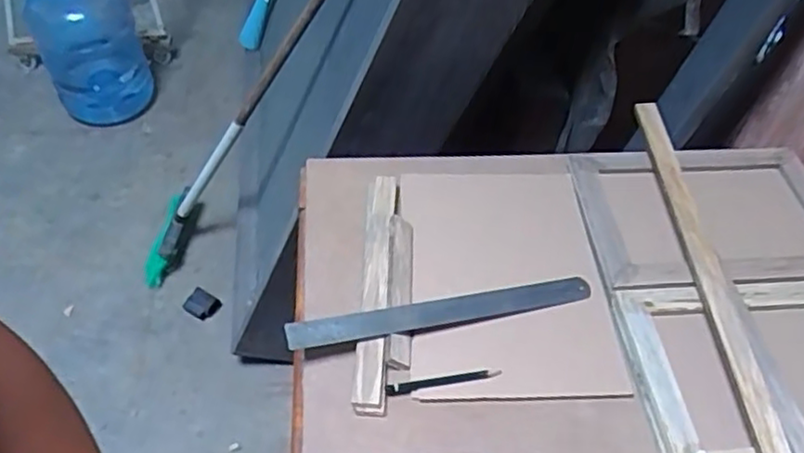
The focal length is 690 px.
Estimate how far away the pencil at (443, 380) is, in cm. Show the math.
Edge pixels: (385, 392), (500, 371)
Actual span across the view: about 11.2 cm
Span in the image = sqrt((500 - 385)^2 + (392 - 371)^2) = 117 px
Distance = focal length * actual span / span in the image = 690 * 11.2 / 117 = 66.1 cm
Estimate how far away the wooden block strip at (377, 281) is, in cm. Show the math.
Edge pixels: (380, 176), (368, 415)
Actual span across the view: about 25.3 cm
Span in the image = sqrt((380 - 368)^2 + (415 - 176)^2) = 239 px
Distance = focal length * actual span / span in the image = 690 * 25.3 / 239 = 73.0 cm
